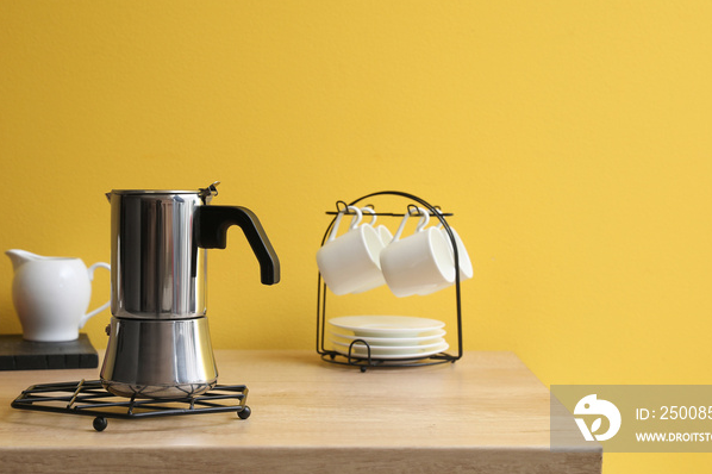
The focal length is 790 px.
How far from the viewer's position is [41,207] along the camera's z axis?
1.43 meters

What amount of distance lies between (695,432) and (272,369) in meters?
0.82

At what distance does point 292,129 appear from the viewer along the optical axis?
144cm

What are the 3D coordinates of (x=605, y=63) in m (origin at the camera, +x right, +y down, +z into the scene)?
(0.45, -0.31, 1.44)

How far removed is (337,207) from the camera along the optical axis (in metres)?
1.35

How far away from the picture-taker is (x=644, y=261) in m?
1.45

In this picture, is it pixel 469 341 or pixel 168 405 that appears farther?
pixel 469 341

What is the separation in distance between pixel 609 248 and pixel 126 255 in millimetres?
901

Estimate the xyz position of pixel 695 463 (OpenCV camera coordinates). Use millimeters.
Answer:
(628, 419, 1457)

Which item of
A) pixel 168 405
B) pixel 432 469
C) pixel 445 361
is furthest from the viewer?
pixel 445 361

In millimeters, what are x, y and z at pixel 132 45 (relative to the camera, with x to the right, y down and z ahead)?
(-399, -342, 1425)

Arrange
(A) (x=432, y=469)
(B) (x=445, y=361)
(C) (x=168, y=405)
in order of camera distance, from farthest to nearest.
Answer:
(B) (x=445, y=361)
(C) (x=168, y=405)
(A) (x=432, y=469)

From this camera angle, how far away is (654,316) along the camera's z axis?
1449mm

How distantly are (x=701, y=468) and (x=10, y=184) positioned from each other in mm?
1361

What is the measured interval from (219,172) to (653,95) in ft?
2.62

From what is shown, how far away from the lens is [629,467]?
1.46 metres

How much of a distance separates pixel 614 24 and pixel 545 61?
0.47 feet

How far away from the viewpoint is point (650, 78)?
144 centimetres

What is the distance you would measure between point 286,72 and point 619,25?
2.00 ft

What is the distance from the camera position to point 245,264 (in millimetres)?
1448

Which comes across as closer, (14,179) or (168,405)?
(168,405)

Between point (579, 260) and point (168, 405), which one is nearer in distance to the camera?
point (168, 405)

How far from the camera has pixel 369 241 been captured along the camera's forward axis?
4.16 feet
